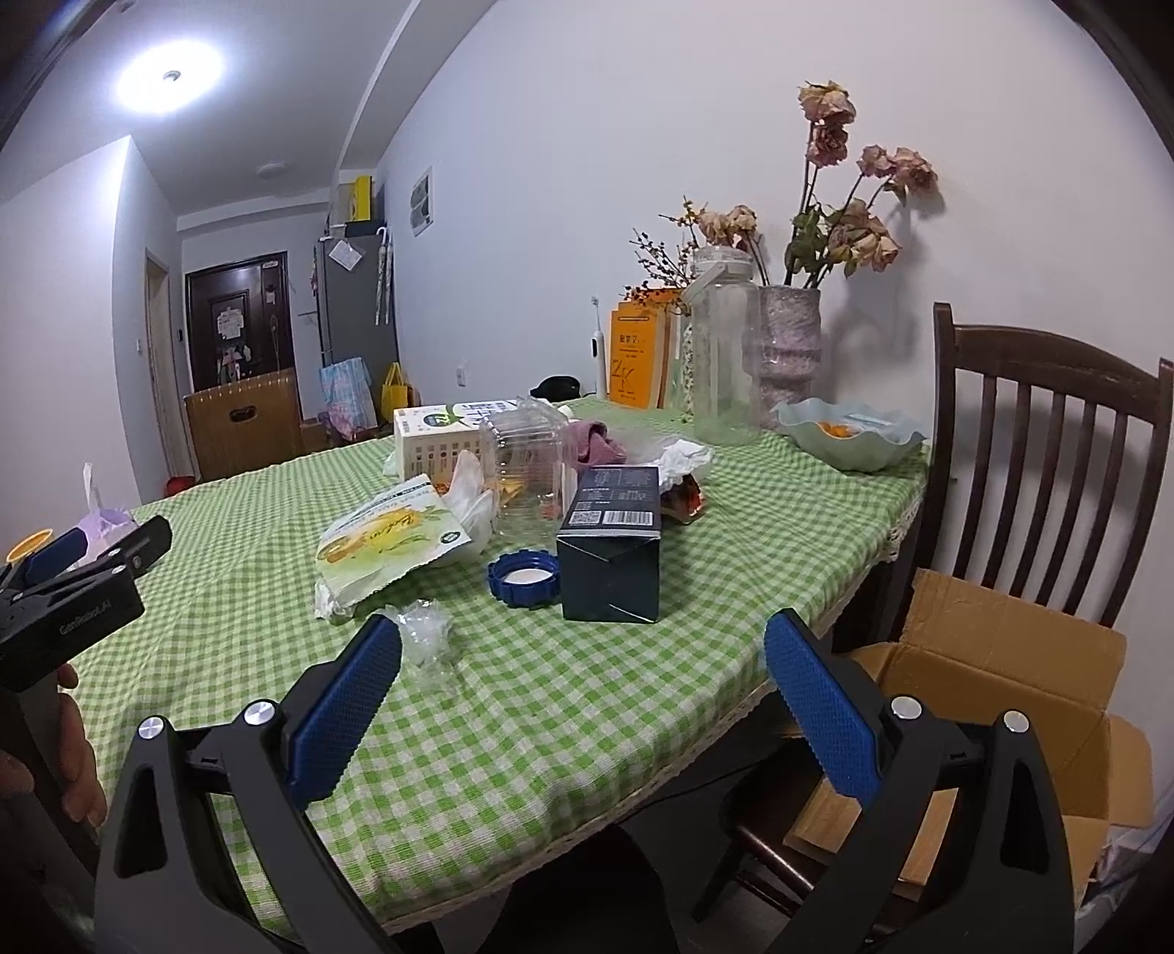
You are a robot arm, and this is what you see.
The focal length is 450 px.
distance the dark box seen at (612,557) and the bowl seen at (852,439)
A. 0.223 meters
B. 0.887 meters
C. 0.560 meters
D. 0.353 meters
D.
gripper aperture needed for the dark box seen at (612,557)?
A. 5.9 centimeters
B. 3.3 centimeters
A.
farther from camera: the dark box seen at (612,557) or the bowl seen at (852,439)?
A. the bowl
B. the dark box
A.
